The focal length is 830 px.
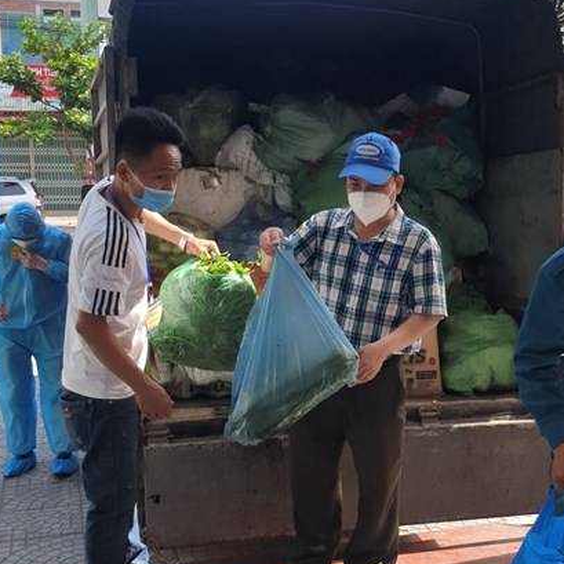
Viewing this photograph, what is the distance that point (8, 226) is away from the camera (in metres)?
4.68

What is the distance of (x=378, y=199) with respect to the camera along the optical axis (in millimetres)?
2930

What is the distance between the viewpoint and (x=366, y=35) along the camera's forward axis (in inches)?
186

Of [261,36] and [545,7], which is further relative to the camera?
[261,36]

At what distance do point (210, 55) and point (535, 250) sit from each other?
2.23m

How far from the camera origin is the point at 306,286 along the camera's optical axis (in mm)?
2918

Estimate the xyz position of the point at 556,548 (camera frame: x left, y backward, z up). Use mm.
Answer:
(-725, -2169, -704)

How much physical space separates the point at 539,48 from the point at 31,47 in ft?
61.4

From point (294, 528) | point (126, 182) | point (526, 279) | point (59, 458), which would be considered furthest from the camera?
point (59, 458)

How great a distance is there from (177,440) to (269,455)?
0.38 meters

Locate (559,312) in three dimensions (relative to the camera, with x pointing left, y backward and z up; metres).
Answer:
(-0.80, -2.36, -0.09)

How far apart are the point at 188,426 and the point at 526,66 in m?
2.39

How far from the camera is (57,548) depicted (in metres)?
4.02

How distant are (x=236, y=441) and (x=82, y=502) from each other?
1.75 meters

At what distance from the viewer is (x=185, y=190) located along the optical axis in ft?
14.7

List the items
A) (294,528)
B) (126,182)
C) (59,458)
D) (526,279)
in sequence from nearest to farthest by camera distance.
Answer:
(126,182) → (294,528) → (526,279) → (59,458)

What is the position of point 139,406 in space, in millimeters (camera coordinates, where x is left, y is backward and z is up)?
(461, -2769, -405)

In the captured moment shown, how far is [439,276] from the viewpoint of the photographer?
297cm

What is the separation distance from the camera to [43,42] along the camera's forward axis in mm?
20563

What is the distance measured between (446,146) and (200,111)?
1.38 metres

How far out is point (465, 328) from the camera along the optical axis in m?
4.01

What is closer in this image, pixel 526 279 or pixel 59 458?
pixel 526 279
